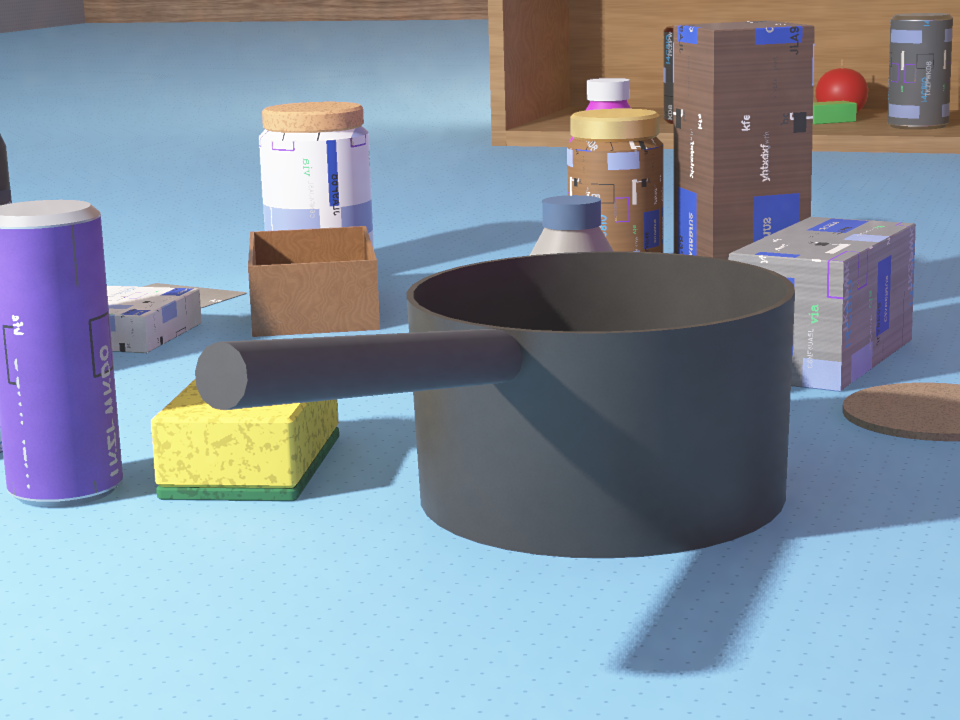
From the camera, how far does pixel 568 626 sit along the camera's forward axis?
0.632 meters

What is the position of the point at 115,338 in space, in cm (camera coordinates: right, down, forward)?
(-22.6, -1.3, 106.1)

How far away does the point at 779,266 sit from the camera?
3.048 feet

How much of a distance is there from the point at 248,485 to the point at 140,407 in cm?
18.3

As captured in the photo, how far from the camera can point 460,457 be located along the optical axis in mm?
715

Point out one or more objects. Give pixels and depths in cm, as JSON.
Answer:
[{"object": "jar", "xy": [315, 167], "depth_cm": 121.6}]

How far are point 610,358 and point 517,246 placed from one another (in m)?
0.700

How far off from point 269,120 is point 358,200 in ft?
0.279

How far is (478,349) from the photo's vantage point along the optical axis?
25.82 inches

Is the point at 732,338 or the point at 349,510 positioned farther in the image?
the point at 349,510

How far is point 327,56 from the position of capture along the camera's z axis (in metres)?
3.399

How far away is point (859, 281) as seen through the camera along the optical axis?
936 millimetres

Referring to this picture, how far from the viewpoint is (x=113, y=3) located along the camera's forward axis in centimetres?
486.3

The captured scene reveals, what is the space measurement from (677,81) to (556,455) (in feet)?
1.498

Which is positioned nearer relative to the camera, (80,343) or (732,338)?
(732,338)

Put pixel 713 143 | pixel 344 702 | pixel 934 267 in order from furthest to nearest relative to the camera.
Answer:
pixel 934 267, pixel 713 143, pixel 344 702

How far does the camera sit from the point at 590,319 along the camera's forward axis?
2.757 ft

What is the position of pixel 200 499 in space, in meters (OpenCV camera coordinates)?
(-0.128, 0.064, 0.782)
